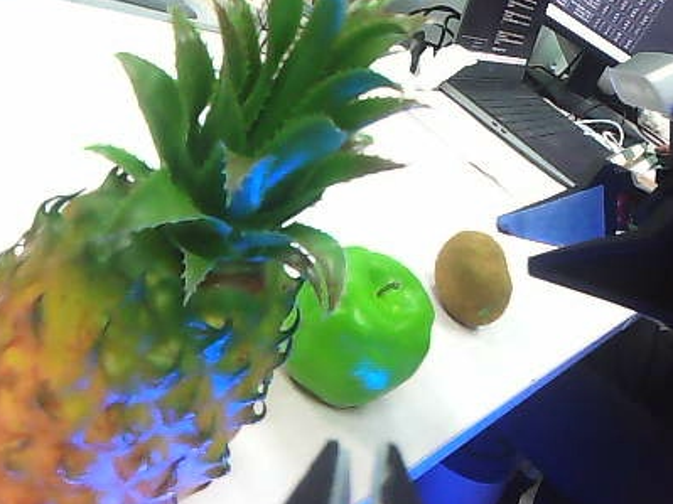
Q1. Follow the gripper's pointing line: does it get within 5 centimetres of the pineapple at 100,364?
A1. no

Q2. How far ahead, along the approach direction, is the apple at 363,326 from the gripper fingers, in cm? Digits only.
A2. 22.6

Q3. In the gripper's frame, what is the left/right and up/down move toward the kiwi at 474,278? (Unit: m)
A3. right by 0.033, down by 0.261

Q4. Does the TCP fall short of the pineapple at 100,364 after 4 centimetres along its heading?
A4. yes

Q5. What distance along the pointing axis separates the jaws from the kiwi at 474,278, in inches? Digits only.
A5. 14.2

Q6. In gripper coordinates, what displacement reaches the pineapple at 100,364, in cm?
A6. left by 8.5, down by 7.7, forward by 9.2

